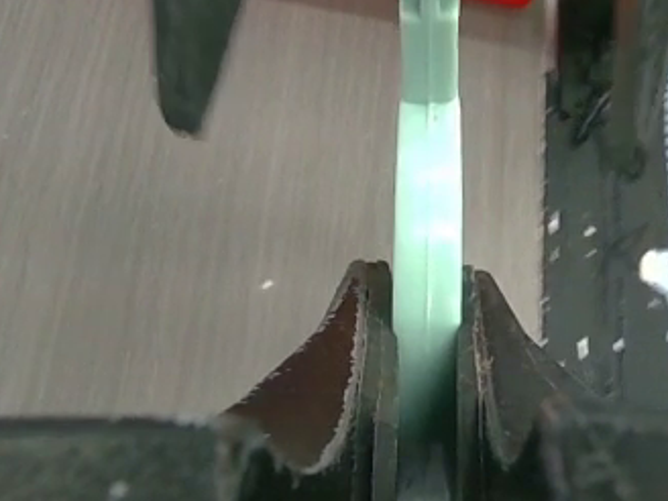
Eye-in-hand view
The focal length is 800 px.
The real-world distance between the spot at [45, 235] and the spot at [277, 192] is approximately 151 millimetres.
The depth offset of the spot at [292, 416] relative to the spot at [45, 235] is -466 millimetres.
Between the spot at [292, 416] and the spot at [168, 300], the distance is 469 millimetres.
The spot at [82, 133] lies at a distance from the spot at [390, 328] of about 501 millimetres.
